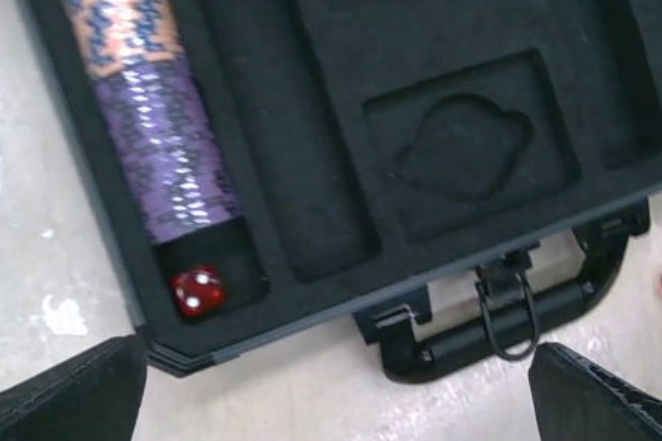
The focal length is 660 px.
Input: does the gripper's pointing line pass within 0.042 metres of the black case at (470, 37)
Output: no
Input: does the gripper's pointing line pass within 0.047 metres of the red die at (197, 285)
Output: no
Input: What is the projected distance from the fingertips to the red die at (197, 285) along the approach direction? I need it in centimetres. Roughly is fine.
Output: 9 centimetres or so.
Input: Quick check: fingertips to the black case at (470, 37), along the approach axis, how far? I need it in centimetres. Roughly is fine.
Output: The black case at (470, 37) is 19 centimetres ahead.
